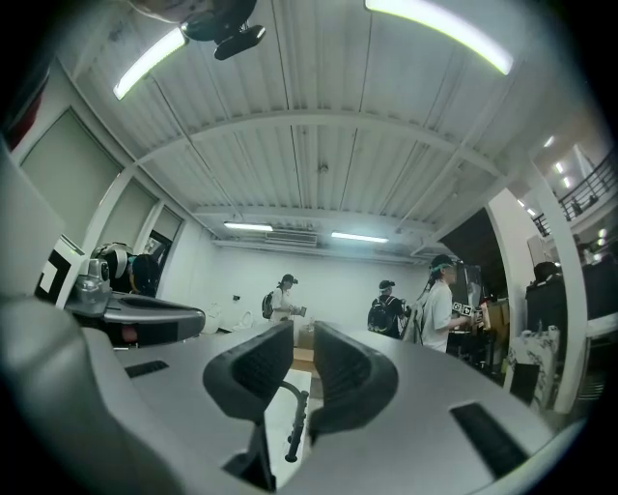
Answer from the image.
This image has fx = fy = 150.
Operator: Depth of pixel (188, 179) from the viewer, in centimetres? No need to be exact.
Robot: 213 centimetres.
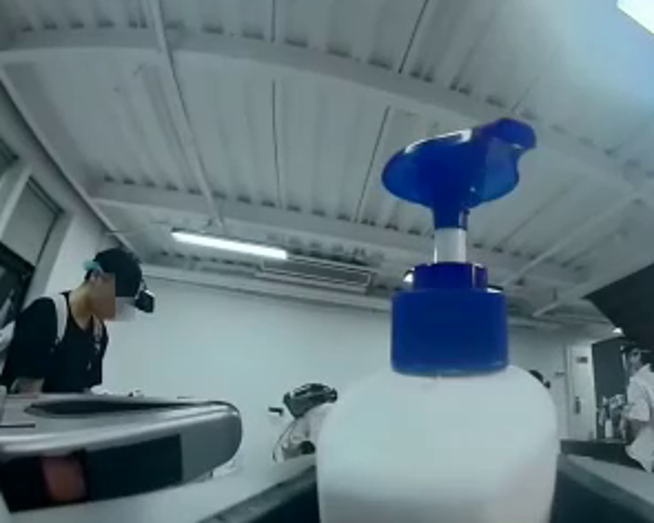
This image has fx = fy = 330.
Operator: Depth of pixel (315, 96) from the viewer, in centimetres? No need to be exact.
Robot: 206 centimetres.
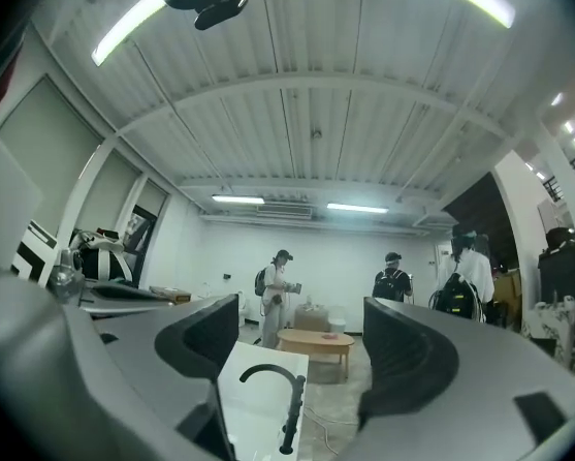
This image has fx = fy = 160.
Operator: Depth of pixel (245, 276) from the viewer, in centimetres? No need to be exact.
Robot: 382 centimetres.
